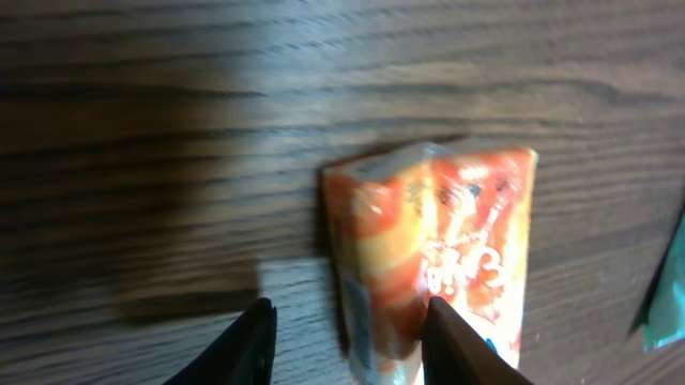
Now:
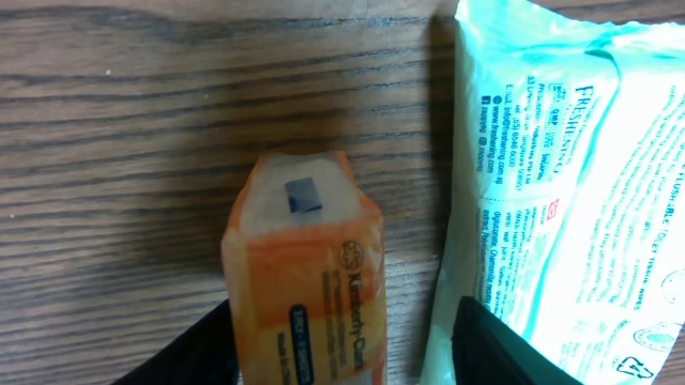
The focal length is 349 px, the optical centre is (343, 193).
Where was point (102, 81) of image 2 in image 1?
[575, 126]
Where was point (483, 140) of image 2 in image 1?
out of view
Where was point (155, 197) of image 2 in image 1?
[570, 204]
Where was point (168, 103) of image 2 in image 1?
[598, 142]
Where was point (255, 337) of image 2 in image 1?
moved
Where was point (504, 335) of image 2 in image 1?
on the gripper
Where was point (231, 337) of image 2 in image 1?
on the gripper
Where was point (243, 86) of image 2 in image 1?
[631, 133]
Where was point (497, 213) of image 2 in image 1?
out of view
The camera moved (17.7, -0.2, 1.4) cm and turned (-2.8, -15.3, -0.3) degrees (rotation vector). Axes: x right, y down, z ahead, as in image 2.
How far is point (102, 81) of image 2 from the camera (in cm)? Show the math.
Same point in image 1: (575, 126)
Lens distortion: small
Corrected for the turn = (575, 126) rotated by (2.8, 15.3, 0.3) degrees = (749, 89)
Shift in x = 749 − 102 = 647 px
Pixels from centre = 749 − 343 = 406 px
Depth = (focal length × move right − pixels from centre × move ahead) / shift = (349 × 17.7 − 406 × 1.4) / 647 = (6177.3 − 568.4) / 647 = 5608.9 / 647 = 8.7 cm
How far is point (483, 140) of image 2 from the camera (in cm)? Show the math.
Same point in image 1: out of view, so can't triangulate
Depth by eye ≈ 7.8 cm
